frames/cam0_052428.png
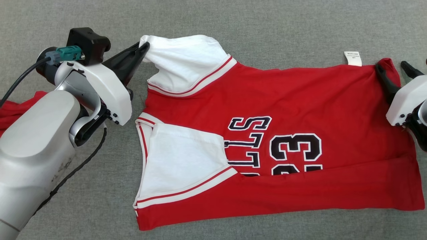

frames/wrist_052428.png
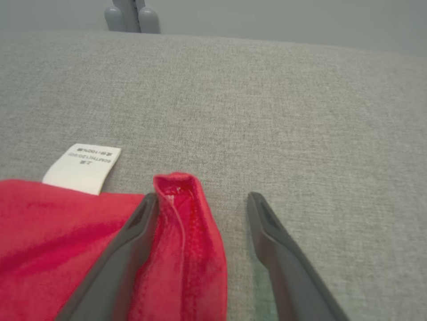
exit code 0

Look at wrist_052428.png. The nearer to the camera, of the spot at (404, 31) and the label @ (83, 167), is the label @ (83, 167).
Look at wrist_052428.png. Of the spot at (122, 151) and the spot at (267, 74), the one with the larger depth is the spot at (267, 74).
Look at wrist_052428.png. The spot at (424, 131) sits 14.1 centimetres from the camera.
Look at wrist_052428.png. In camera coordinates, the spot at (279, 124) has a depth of 13.4 centimetres.
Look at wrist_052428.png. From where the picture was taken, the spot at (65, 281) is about 7.4 centimetres away.
